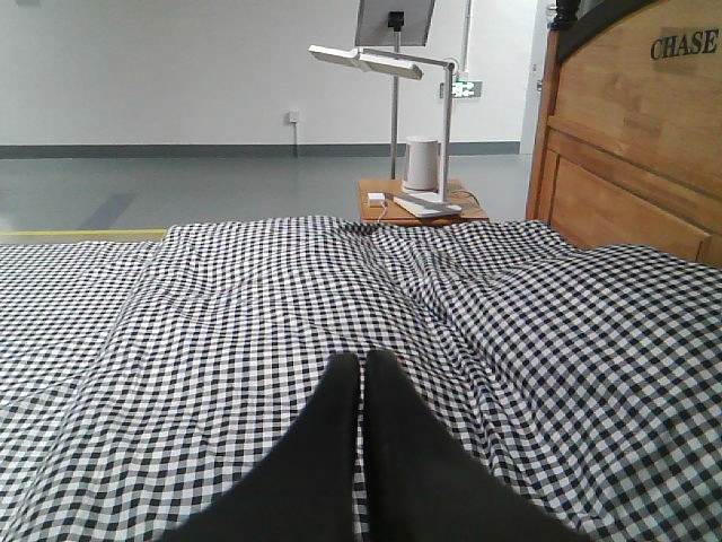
1. Can you tell me which is farther away, the point at column 54, row 314 or the point at column 181, row 510? Use a full sentence.
Depth comparison of the point at column 54, row 314 and the point at column 181, row 510: the farther is the point at column 54, row 314.
2. Find the real distance, not the image one, between the point at column 659, row 247 and the point at column 627, row 52. Use a full sentence.
The point at column 659, row 247 and the point at column 627, row 52 sit about 15.5 in from each other.
3. how far is it the point at column 395, row 185 to the point at column 429, row 193
Use a full sentence.
As the crow flies, the point at column 395, row 185 to the point at column 429, row 193 is 7.3 in.
4. 30 in — is the point at column 659, row 247 closer than that to the camera? True or false?
False
